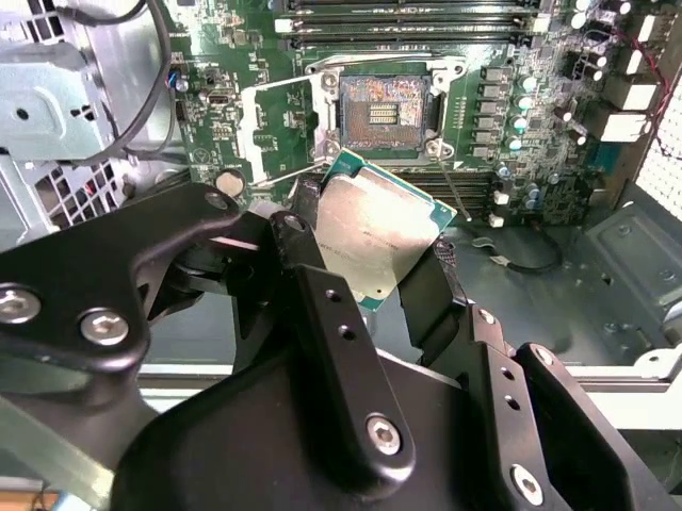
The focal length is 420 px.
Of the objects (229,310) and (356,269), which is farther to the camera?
(229,310)

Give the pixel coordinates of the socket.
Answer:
(386, 108)

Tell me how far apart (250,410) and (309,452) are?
11mm

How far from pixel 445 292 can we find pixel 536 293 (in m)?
0.176

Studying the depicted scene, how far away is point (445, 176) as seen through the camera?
0.306 metres

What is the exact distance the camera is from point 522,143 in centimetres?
29.7

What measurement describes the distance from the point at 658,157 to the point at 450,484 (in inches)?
10.66

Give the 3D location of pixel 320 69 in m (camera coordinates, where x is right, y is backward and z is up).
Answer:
(-0.013, -0.270, 0.118)

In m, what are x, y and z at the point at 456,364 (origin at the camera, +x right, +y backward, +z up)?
(0.030, -0.106, -0.028)

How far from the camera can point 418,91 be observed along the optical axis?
27.5 centimetres

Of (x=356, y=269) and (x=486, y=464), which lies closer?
(x=486, y=464)

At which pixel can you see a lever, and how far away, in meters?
(452, 185), 0.313 meters

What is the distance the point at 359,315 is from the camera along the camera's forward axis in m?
0.087

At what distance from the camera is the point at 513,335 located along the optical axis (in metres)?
0.250

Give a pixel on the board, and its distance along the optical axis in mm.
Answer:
(554, 181), 311 mm

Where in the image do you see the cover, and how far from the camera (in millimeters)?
(249, 112), 242 millimeters

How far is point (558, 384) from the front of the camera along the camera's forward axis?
10.3 centimetres

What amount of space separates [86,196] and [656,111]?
372mm

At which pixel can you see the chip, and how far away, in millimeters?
(375,227), 144 millimeters

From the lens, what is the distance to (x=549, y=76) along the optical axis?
270 mm

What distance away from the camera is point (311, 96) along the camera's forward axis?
282 mm

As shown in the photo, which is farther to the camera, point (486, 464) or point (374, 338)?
point (374, 338)
